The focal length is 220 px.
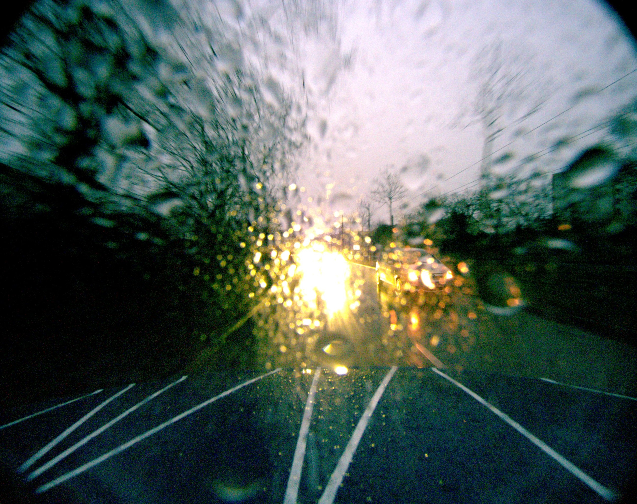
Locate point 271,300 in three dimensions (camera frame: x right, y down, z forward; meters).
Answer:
(-1.72, 1.64, 7.97)

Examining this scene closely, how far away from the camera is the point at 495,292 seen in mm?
7058

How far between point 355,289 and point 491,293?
4.74 m

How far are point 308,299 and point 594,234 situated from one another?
107 ft

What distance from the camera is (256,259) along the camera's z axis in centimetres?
1644

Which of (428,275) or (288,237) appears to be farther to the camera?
(288,237)

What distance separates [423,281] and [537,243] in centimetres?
3133

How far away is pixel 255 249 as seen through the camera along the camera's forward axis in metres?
21.9

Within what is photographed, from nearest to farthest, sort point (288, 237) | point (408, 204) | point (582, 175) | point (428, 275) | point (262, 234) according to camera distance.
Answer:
point (428, 275), point (262, 234), point (408, 204), point (288, 237), point (582, 175)

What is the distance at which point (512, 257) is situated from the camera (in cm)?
2774

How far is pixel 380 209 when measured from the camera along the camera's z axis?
19093mm

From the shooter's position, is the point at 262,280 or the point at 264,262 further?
the point at 264,262

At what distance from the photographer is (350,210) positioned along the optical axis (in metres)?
37.3

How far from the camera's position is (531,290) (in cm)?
761

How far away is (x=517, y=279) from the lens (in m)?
10.2

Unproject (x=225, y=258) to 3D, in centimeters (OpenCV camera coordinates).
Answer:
(-498, 21, 1184)

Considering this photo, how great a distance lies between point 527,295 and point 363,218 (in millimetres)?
22147

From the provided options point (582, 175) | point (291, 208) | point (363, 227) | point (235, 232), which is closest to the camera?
point (291, 208)

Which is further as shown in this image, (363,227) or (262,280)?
(363,227)

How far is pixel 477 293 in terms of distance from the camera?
24.0ft

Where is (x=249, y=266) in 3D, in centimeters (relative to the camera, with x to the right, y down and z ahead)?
(-419, 69, 1339)

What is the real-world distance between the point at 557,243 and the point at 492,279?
24.5 m

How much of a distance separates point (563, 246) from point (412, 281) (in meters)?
28.8
